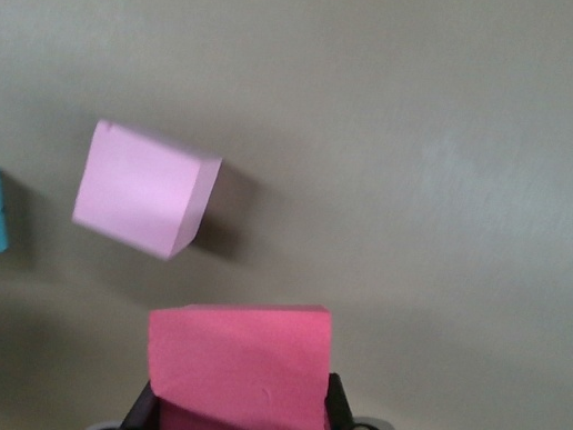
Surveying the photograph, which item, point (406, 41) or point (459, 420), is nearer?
point (406, 41)

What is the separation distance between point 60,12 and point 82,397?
0.281 meters

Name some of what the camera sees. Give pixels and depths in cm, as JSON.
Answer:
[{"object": "pink block", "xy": [239, 391], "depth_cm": 12.9}]

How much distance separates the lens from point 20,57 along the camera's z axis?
294mm

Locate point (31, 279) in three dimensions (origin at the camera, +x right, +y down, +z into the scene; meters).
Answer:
(-0.193, 0.049, 0.315)

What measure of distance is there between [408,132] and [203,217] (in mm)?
149

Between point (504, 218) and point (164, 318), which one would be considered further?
point (504, 218)

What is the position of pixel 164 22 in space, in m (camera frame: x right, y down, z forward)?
(-0.080, -0.126, 0.285)

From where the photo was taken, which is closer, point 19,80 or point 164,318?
point 164,318

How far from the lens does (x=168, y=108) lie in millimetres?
293

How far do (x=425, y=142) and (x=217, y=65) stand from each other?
0.146 m

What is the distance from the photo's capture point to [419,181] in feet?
0.948

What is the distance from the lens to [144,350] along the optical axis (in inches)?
12.46

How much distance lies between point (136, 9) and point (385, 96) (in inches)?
6.84

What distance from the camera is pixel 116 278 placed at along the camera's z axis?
0.311m

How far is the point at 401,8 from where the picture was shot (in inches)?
10.85

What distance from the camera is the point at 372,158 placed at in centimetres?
28.9

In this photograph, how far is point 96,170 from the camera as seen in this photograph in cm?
24.3
